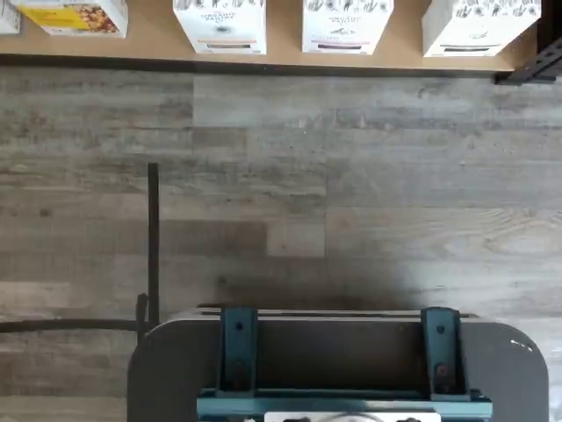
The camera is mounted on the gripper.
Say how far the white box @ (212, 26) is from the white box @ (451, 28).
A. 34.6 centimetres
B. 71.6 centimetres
A. 34.6 centimetres
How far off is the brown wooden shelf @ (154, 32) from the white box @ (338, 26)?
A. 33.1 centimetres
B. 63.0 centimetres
A. 33.1 centimetres
